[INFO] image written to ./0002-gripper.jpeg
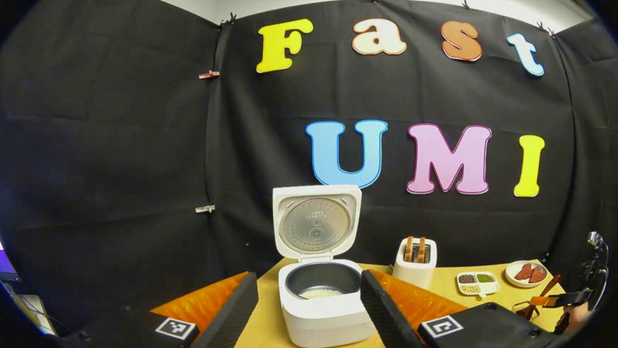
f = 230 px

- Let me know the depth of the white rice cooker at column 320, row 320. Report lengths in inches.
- Roughly 13.6 inches.
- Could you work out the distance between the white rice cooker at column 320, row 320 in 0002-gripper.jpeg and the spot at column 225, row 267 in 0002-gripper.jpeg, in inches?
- 35.1 inches
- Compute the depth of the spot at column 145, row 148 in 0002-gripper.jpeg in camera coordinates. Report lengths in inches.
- Maybe 28.8 inches.
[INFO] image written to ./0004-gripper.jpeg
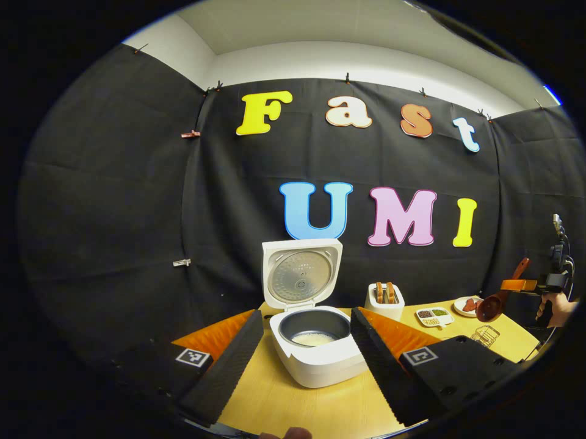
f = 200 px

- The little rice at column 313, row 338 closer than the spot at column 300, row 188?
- yep
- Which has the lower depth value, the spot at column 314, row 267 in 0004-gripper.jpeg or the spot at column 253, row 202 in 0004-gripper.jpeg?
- The spot at column 314, row 267 in 0004-gripper.jpeg is closer to the camera.
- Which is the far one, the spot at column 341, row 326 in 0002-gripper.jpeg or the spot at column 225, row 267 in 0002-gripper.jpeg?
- That's the spot at column 225, row 267 in 0002-gripper.jpeg.
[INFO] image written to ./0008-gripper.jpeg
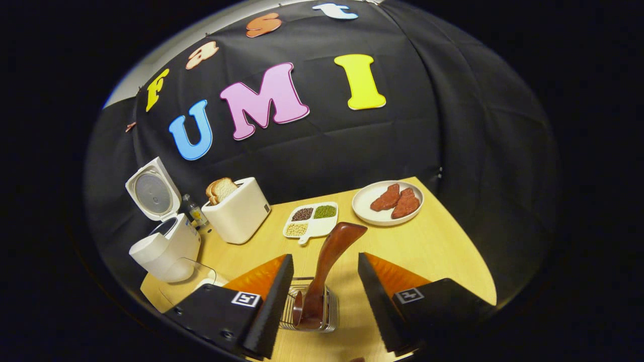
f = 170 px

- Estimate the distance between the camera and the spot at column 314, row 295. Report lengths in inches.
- Estimated at 5.7 inches.
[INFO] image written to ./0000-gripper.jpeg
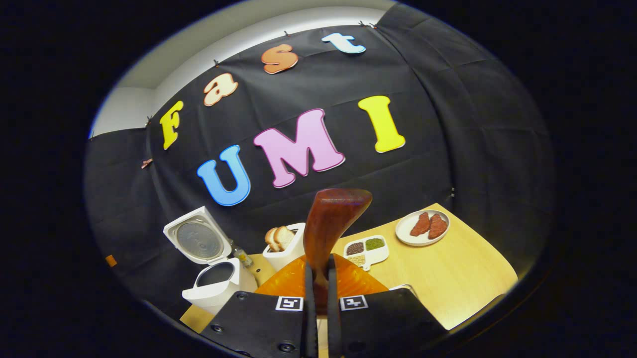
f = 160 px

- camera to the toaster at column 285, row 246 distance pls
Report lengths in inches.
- That's 18.6 inches.
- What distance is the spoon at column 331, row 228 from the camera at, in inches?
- Somewhere near 3.6 inches.
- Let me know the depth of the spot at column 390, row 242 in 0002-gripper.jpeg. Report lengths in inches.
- 34.6 inches or so.
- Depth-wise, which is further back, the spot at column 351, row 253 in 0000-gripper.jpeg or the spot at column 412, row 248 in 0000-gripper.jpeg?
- Looks like the spot at column 351, row 253 in 0000-gripper.jpeg.
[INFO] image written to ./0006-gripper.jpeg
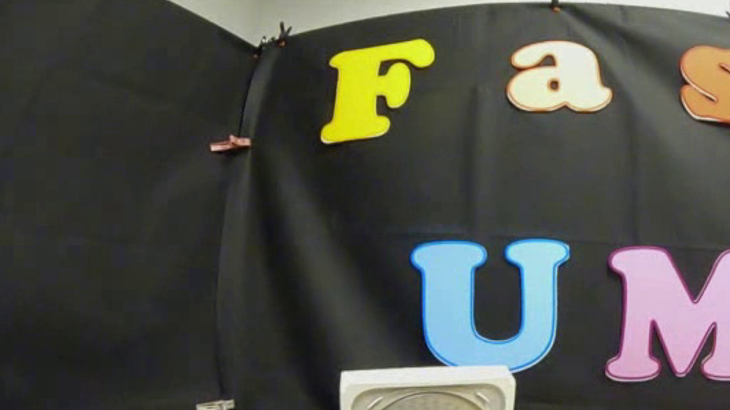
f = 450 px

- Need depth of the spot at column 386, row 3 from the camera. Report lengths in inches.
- 46.2 inches, roughly.
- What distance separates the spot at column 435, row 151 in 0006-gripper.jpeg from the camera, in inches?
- Roughly 38.1 inches from the viewpoint.
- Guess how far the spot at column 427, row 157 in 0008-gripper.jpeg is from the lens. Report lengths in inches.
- The depth is 24.5 inches.
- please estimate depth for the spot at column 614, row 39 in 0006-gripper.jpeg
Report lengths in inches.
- That's 34.2 inches.
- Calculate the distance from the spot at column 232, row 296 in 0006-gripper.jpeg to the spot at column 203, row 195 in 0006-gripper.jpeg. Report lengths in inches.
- It's about 11.8 inches.
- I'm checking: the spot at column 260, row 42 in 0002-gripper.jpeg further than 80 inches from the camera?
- nope
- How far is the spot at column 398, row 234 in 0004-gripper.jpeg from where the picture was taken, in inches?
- About 32.0 inches.
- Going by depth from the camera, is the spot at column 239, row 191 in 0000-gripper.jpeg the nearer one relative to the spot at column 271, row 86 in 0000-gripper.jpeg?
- nope
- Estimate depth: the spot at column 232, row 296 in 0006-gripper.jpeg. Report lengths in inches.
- Maybe 41.5 inches.
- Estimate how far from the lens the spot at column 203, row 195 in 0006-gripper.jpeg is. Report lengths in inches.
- It's roughly 42.6 inches from the lens.
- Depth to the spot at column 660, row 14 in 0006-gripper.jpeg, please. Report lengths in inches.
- Looks like 32.8 inches.
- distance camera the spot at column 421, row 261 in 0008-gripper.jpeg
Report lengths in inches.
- Roughly 9.0 inches from the viewpoint.
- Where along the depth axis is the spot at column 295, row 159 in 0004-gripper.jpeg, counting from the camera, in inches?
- I'd say 33.9 inches.
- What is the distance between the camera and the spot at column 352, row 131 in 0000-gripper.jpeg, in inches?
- About 26.0 inches.
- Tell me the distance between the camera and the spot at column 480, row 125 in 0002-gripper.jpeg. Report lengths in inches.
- Depth: 28.0 inches.
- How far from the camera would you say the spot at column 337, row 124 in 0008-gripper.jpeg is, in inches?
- Roughly 23.0 inches.
